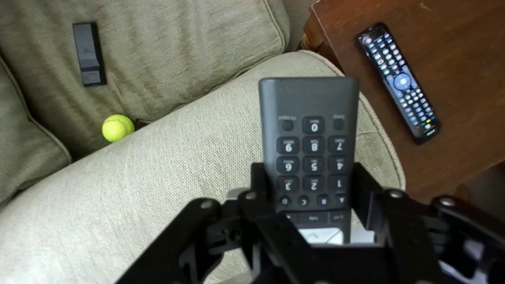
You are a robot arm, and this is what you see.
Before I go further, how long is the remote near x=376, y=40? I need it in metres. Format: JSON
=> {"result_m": 0.204}
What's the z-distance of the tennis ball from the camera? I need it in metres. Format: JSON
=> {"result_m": 0.595}
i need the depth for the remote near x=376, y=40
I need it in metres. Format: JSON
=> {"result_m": 0.449}
